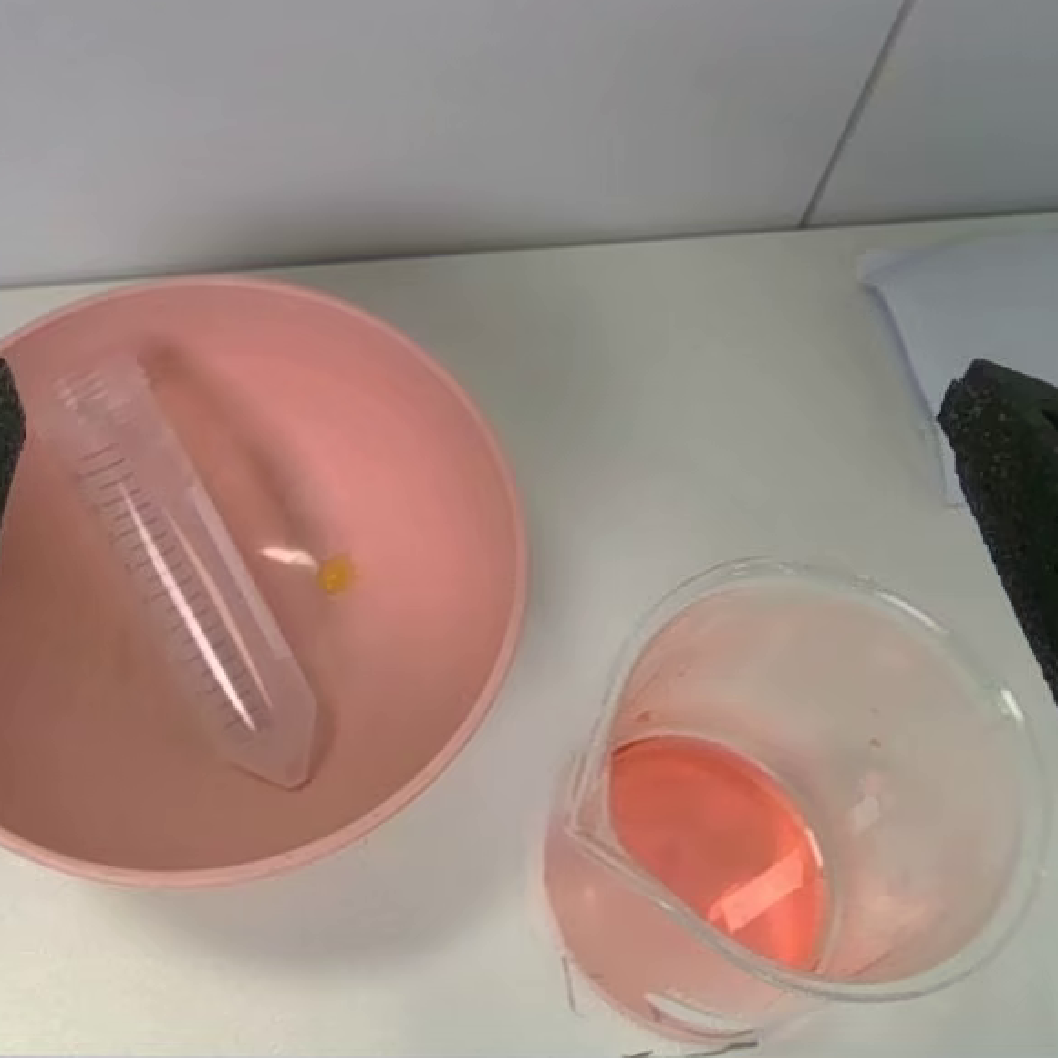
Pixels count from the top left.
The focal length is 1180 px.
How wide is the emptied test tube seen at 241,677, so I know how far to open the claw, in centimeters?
2.6
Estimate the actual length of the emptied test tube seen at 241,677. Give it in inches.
4.7
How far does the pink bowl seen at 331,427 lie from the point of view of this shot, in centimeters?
32.6
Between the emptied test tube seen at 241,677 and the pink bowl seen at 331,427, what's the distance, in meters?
0.074
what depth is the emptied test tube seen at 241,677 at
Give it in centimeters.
29.3
